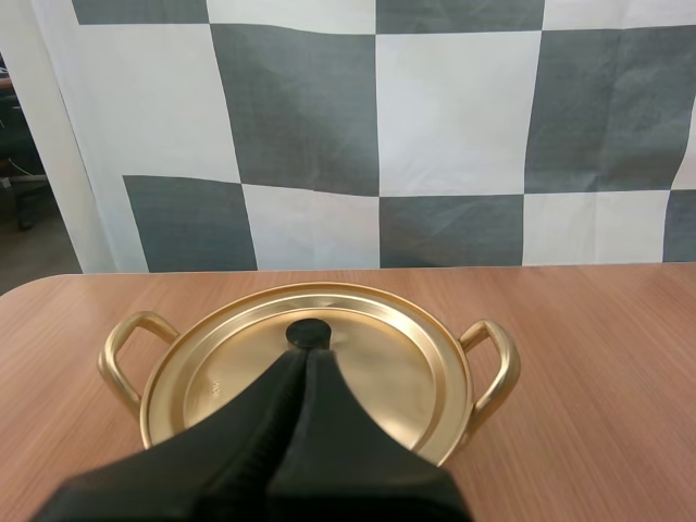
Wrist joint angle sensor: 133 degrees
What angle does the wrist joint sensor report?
133 degrees
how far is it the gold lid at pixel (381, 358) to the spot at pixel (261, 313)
3.5 inches
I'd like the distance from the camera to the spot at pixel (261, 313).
11.3 inches from the camera.
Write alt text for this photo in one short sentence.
A black gripper reaches over a gold two-handled pot on a wooden table in front of a checkered backdrop.
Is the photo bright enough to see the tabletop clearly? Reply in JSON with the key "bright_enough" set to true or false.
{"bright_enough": true}
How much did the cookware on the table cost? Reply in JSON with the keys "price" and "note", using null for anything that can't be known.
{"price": null, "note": "The photo doesn't show what it cost, so I can't tell."}
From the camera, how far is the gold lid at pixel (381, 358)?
That's 9.9 inches.
